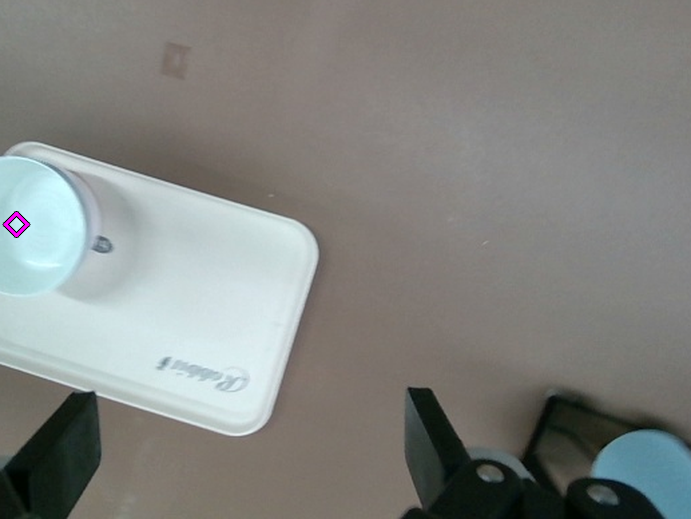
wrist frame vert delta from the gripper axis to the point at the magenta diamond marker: 0.016 m up
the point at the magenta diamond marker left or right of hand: left
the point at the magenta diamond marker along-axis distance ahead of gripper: 0.313 m
